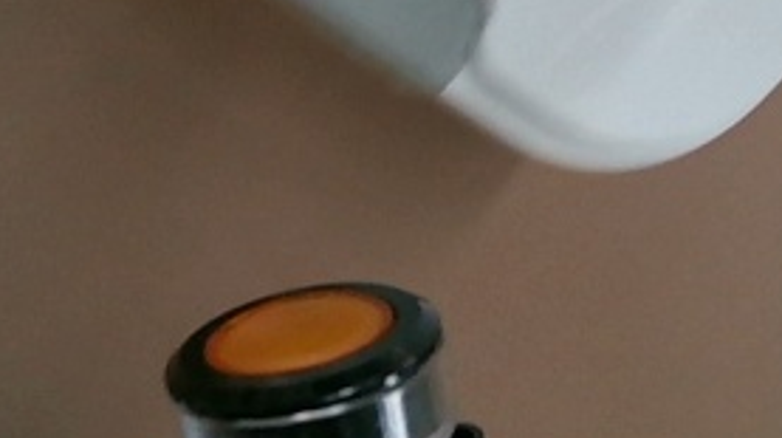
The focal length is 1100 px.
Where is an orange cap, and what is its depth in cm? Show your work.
Pixel: (309, 394)
Edge pixels: (184, 434), (436, 369)
Apparent span = sqrt((436 - 184)**2 + (434 - 369)**2) = 260 px
True span ~ 3.2 cm
Distance from the camera = focal length * true span / apparent span = 1100 * 3.2 / 260 = 13.5 cm
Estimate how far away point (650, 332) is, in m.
0.484
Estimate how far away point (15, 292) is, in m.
0.375
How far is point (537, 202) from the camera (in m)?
0.445
